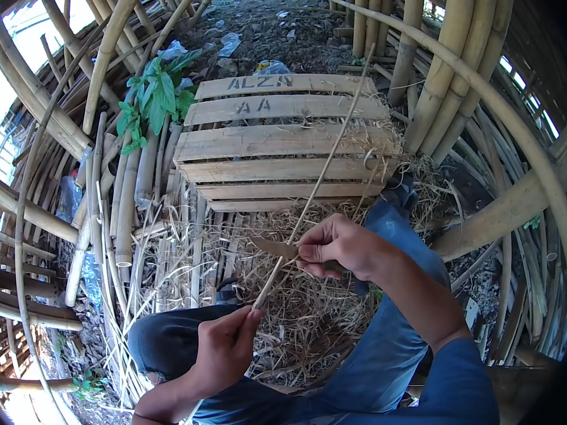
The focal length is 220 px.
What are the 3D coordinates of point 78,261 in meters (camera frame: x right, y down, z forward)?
(-1.075, 0.283, 0.745)

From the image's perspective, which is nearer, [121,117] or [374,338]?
[374,338]

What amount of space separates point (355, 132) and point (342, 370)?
56.5cm

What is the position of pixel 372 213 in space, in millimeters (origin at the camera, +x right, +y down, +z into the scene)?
(295, 5, 683)

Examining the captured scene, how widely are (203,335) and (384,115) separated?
2.126ft

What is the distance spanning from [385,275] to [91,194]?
1.176 m

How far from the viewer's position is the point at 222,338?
0.208 metres

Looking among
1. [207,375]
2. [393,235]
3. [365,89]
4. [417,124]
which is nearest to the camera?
[207,375]

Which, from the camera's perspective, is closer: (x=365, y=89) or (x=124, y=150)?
(x=365, y=89)

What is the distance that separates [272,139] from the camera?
0.511 metres

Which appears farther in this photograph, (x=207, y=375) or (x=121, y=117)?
(x=121, y=117)

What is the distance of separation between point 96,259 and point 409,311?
113.7cm

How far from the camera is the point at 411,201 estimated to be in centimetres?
68.1

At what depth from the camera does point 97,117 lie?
0.933 metres

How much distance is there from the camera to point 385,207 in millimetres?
630

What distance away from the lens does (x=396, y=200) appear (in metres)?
0.674

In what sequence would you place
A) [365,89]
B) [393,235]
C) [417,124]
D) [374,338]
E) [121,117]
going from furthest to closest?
[121,117]
[417,124]
[365,89]
[393,235]
[374,338]

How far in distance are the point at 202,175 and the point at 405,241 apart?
554 mm

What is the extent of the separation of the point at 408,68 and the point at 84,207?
74.35 inches

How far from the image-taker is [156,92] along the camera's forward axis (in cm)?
73.3

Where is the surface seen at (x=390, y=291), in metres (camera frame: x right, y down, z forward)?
(0.146, 0.107, 0.256)

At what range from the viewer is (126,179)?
79.8 centimetres

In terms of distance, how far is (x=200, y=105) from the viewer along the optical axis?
0.570 metres
